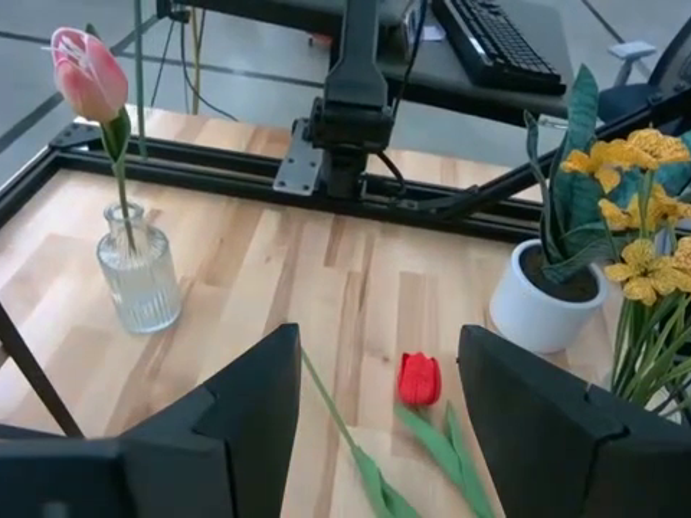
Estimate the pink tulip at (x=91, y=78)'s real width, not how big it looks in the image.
31mm.
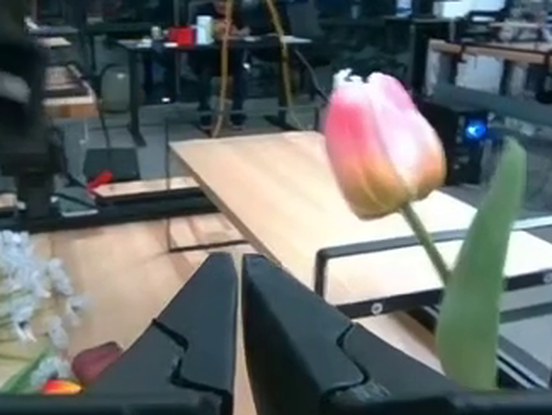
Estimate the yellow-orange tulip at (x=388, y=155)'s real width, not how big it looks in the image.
34mm.
